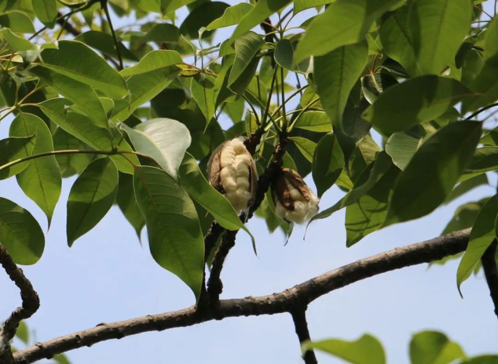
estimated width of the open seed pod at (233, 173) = 4.7 cm
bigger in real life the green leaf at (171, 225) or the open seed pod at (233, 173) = the green leaf
